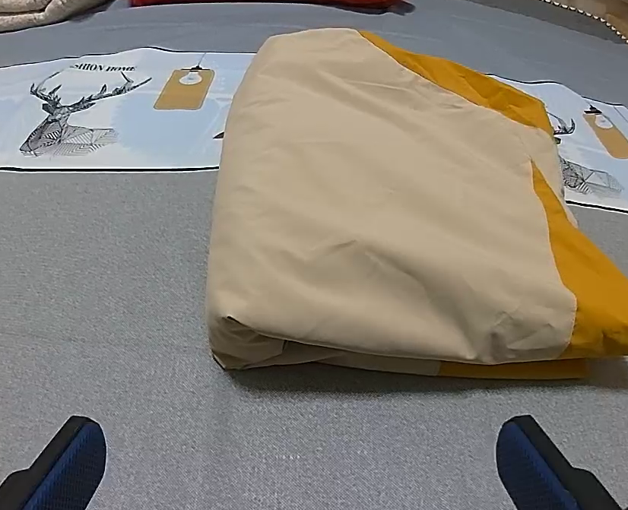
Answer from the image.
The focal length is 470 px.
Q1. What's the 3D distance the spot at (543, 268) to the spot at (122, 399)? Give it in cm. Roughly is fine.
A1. around 28 centimeters

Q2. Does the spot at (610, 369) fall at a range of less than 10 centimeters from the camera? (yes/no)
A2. no

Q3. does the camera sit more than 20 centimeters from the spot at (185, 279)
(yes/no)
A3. yes

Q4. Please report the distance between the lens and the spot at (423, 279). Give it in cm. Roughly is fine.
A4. around 27 centimeters

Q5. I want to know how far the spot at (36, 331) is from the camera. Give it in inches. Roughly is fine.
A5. around 11 inches

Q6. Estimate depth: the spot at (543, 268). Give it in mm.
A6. around 277 millimeters

